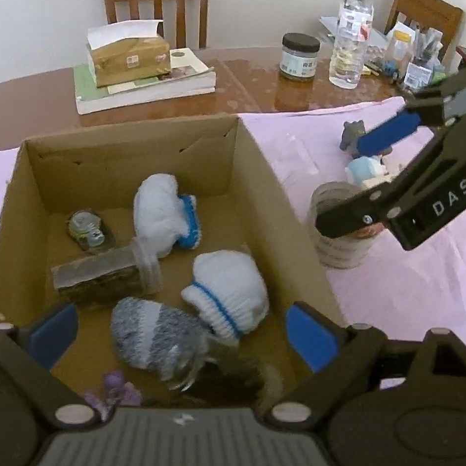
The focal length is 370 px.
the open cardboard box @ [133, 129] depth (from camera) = 34 cm
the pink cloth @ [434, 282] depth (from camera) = 34 cm
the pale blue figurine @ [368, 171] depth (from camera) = 40 cm
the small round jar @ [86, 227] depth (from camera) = 38 cm
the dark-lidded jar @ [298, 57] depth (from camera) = 61 cm
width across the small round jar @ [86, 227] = 4 cm
